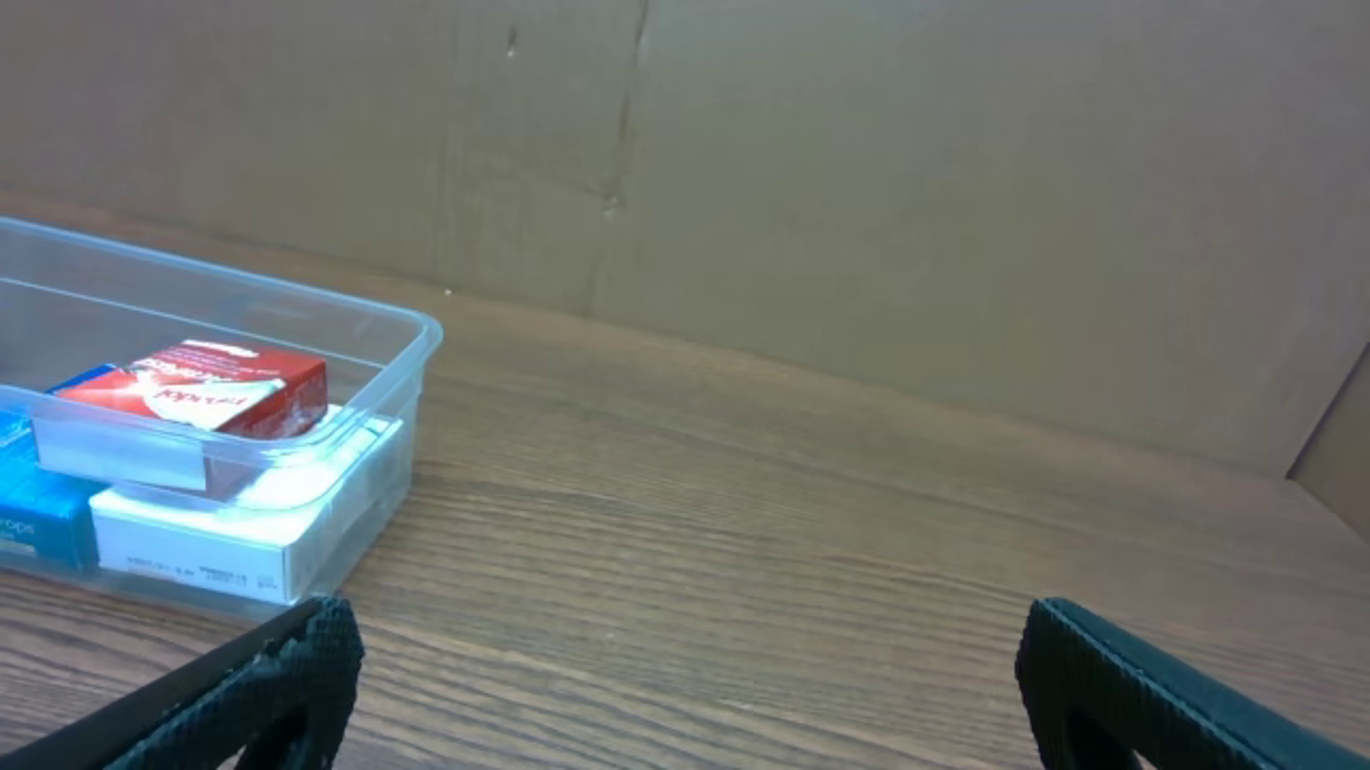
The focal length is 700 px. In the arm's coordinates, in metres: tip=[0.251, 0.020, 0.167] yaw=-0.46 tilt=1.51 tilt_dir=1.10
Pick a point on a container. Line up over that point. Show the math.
Container: at (108, 300)
Going straight down, the gripper lands: below the picture
Offset right in the picture ≈ -0.290 m
Offset up in the picture ≈ 0.276 m
Picture right, in the arm's axes = (cos(yaw), sin(yaw)) = (cos(-0.46), sin(-0.46)) = (0.896, -0.444)
Picture up, in the arm's axes = (-sin(yaw), cos(yaw)) = (0.444, 0.896)
Move = offset right · picture right + offset up · picture up = -0.290 · (0.896, -0.444) + 0.276 · (0.444, 0.896) = (-0.137, 0.376) m
Goal = tip + move = (0.251, 0.020) + (-0.137, 0.376) = (0.114, 0.396) m
Distance to move = √((-0.137)² + 0.376²) = 0.400 m
Already lined up (within 0.02 m)? 0.400 ≥ 0.02, so no
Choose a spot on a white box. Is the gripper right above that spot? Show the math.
White box: at (249, 552)
Going straight down, the gripper lands: below the picture
Offset right in the picture ≈ -0.144 m
Offset up in the picture ≈ 0.141 m
Picture right, in the arm's axes = (cos(yaw), sin(yaw)) = (cos(-0.46), sin(-0.46)) = (0.896, -0.444)
Picture up, in the arm's axes = (-sin(yaw), cos(yaw)) = (0.444, 0.896)
Move = offset right · picture right + offset up · picture up = -0.144 · (0.896, -0.444) + 0.141 · (0.444, 0.896) = (-0.066, 0.190) m
Goal = tip + move = (0.251, 0.020) + (-0.066, 0.190) = (0.185, 0.210) m
Distance to move = √((-0.066)² + 0.190²) = 0.201 m
Lined up (within 0.02 m)? 0.201 ≥ 0.02, so no
